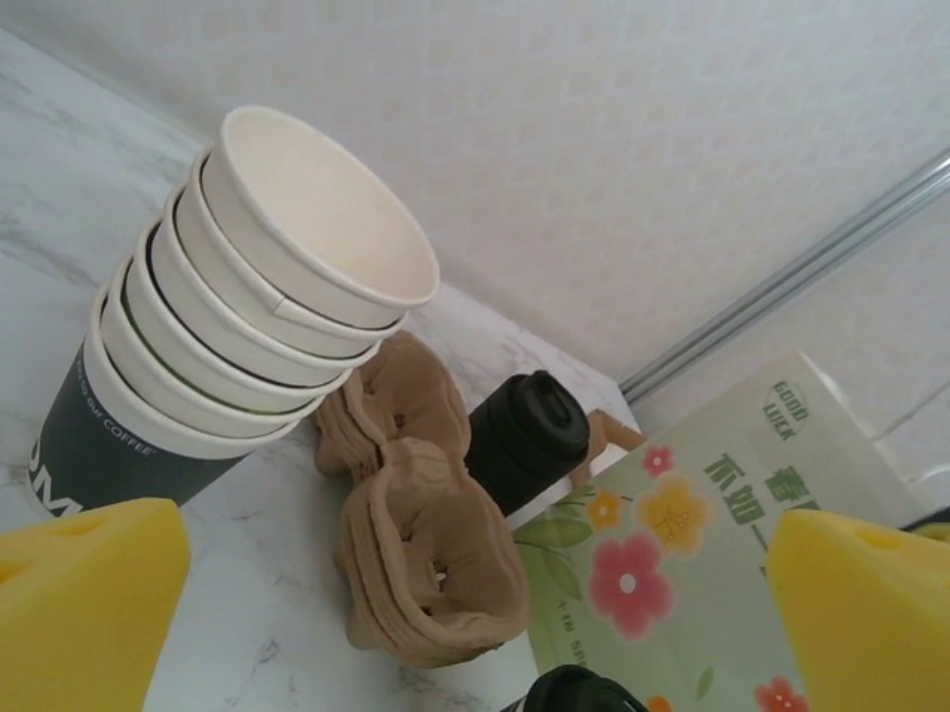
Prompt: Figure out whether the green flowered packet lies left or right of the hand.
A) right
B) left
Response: A

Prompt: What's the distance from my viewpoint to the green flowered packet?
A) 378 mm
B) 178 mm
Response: A

